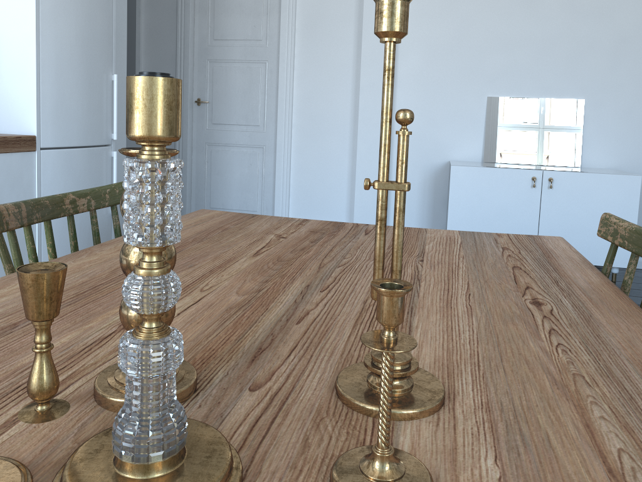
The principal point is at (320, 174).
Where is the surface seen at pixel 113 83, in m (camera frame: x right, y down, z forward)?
(-1.15, -0.51, 3.06)

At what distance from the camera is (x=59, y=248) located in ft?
8.91

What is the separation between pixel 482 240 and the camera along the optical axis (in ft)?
4.50

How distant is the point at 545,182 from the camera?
369 centimetres

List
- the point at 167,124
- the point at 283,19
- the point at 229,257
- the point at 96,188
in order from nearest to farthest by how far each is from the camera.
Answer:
the point at 167,124 → the point at 229,257 → the point at 96,188 → the point at 283,19

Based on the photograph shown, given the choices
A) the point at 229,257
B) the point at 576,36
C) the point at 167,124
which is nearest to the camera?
the point at 167,124

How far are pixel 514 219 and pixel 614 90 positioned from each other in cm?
129

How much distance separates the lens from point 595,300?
0.91 m

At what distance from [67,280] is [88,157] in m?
2.15

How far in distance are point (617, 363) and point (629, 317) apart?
194 millimetres

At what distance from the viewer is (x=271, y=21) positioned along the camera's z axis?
4.62 metres

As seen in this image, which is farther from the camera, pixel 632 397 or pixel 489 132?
pixel 489 132

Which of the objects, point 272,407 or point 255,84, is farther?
point 255,84

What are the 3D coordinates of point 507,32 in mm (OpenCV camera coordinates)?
(1414, -1081, 4184)

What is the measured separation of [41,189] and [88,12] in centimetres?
93

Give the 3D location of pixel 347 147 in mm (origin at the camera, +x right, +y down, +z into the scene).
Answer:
(213, -223, 4520)

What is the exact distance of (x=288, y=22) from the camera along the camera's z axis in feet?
14.8

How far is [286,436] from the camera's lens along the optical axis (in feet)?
1.60

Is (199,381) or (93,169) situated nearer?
(199,381)

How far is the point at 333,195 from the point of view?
4.58 m

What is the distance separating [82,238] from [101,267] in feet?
6.79

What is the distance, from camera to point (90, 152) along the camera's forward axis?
2899mm

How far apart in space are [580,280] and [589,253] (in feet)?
9.70
